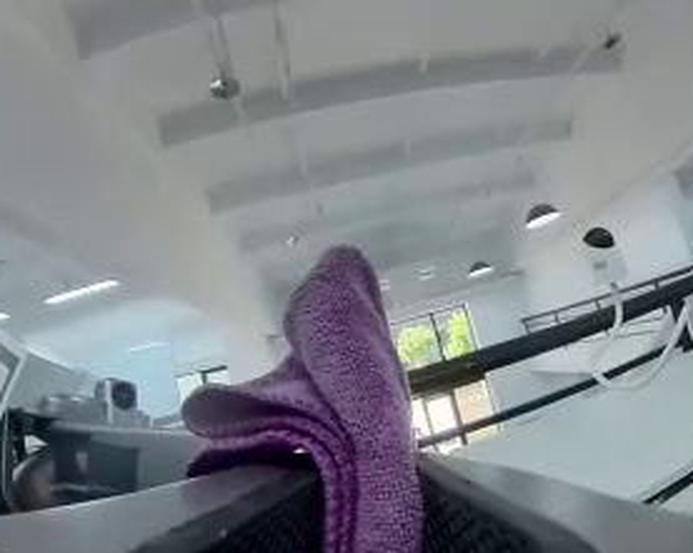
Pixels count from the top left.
Q: camera distance: point [166, 63] less than point [439, 81]?
A: yep
Q: Give me the depth of point [391, 1].
A: 2.82 meters
Q: Tell me how far it is between point [391, 1] and point [356, 116].
A: 1.60 meters
